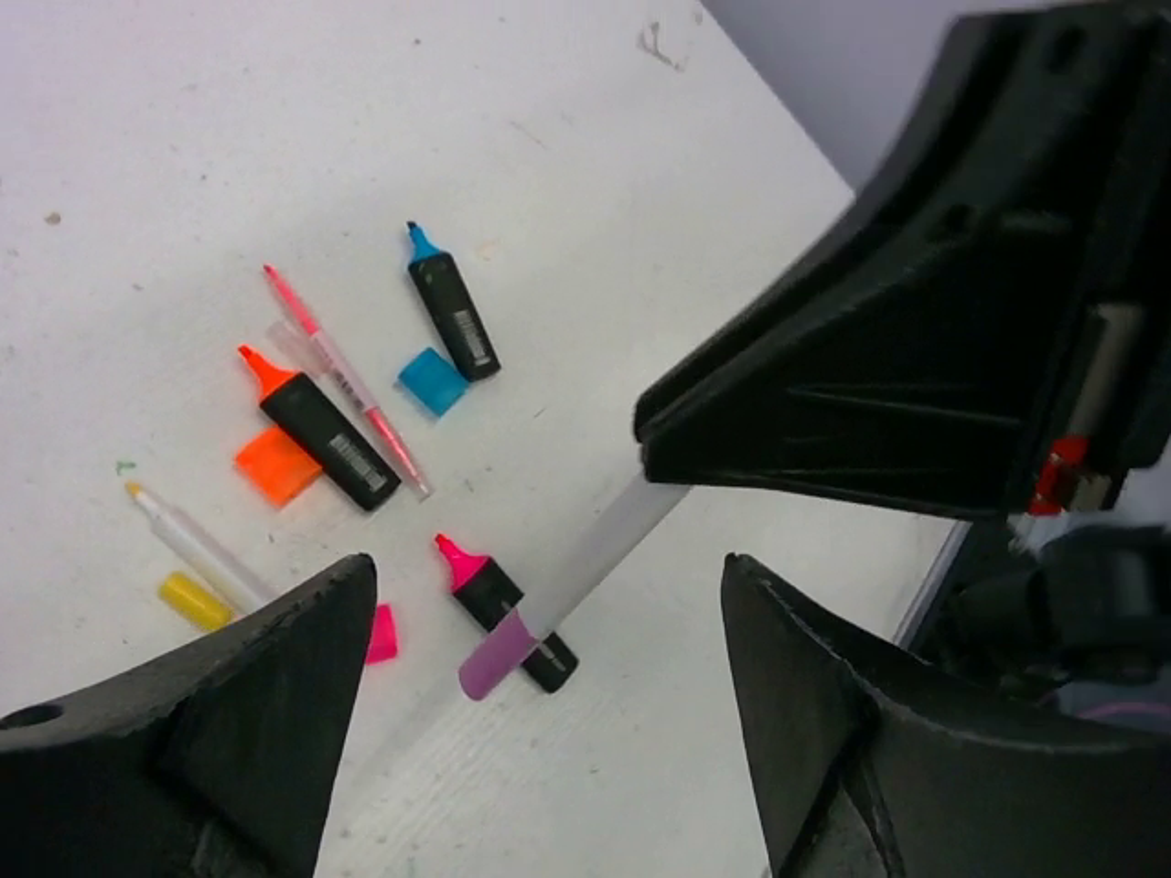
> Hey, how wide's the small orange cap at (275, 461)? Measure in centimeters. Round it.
~3 centimeters
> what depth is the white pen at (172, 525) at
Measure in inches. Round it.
~12 inches
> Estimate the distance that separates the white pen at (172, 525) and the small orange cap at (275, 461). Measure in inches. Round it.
~2 inches
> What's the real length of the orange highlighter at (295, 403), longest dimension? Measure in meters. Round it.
~0.10 meters
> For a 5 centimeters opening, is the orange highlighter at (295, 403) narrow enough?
Yes
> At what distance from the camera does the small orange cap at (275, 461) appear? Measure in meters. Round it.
~0.33 meters
